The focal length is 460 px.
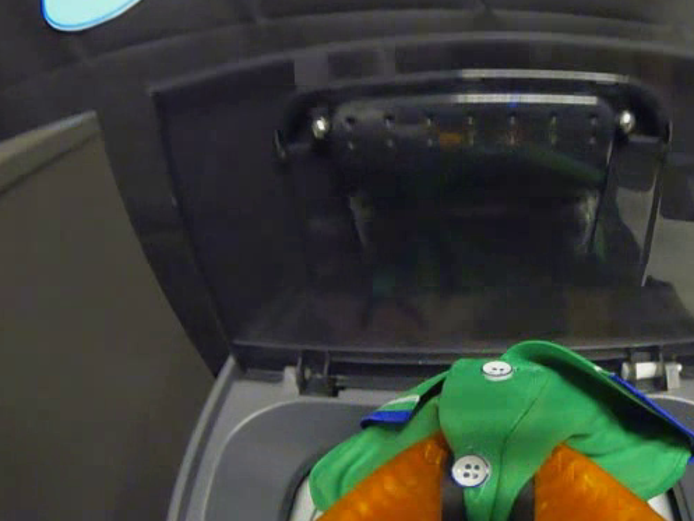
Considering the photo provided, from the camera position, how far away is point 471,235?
271 mm

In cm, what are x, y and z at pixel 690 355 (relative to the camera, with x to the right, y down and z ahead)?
(26.2, 9.1, 27.7)

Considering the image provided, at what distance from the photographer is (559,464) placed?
0.109m

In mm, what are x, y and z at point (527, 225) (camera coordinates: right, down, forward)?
(108, -24, 260)

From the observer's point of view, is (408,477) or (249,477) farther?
(249,477)

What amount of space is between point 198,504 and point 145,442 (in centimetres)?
62.4

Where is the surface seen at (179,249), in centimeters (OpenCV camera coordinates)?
(-32.7, -2.2, 84.0)

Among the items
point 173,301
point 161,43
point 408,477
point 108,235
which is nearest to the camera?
point 408,477

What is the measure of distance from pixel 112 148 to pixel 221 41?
304 millimetres

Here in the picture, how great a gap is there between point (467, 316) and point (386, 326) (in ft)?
0.189

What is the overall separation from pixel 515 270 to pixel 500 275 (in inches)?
0.43

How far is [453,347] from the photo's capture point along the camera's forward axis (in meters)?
0.314

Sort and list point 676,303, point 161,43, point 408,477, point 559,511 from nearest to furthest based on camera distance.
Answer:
point 559,511
point 408,477
point 676,303
point 161,43

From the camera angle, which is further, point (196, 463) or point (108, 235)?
point (108, 235)

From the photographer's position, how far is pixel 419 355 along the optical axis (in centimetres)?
32.2

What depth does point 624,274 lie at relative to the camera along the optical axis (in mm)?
264

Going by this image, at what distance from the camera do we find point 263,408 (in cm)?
32.4

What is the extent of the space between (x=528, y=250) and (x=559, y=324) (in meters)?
0.072

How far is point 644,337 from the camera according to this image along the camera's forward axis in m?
0.283

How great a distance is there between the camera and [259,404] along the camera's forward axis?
1.086 ft

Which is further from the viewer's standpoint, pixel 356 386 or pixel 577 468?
pixel 356 386

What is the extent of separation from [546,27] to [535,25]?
0.67 inches

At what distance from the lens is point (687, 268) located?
0.827 ft
